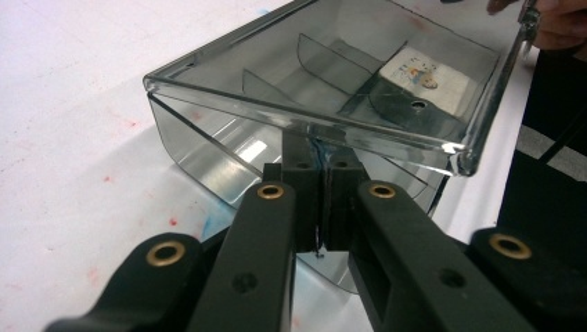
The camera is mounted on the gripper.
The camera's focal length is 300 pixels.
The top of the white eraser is 2.9 cm above the tabletop.
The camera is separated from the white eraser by 20.3 cm.
